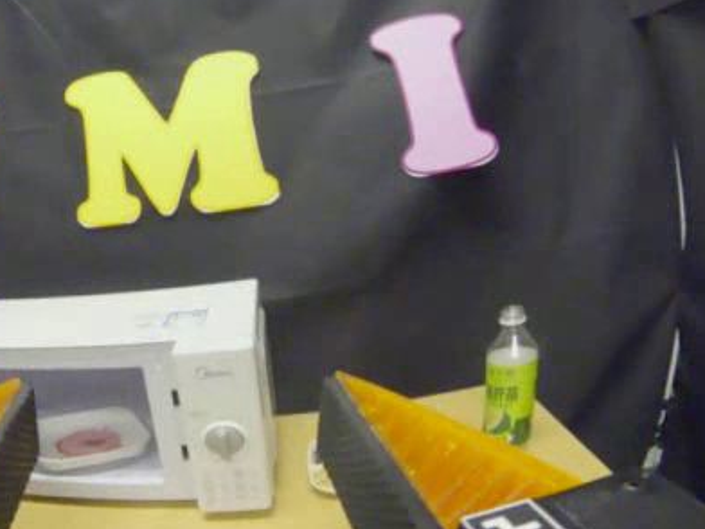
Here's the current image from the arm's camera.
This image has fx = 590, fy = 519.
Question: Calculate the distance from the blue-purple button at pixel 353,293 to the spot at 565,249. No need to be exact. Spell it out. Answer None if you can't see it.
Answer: None

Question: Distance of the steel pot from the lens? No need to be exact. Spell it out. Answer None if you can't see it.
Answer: None

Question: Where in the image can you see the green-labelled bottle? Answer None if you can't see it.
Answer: 511,375

